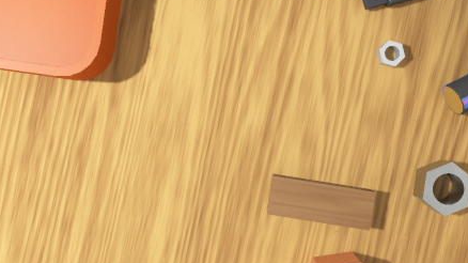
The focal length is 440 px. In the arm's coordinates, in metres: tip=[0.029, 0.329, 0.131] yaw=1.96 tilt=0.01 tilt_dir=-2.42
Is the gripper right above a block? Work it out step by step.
Block: pixel (321, 202)
Spot straight below the gripper: (219, 225)
Offset right in the picture: about 0.056 m
Offset up in the picture: about 0.016 m
Picture right, in the arm's axes = (cos(yaw), sin(yaw)) = (cos(1.96), sin(1.96)) = (-0.379, 0.925)
Picture up, in the arm's axes = (-sin(yaw), cos(yaw)) = (-0.925, -0.379)
Move = offset right * picture right + offset up * picture up = 0.056 * (-0.379, 0.925) + 0.016 * (-0.925, -0.379) = (-0.036, 0.046) m
Target = tip + move = (0.029, 0.329) + (-0.036, 0.046) = (-0.007, 0.375) m
Distance to move = sqrt((-0.036)^2 + 0.046^2) = 0.058 m
Lined up (within 0.02 m)? 0.058 >= 0.02, so no
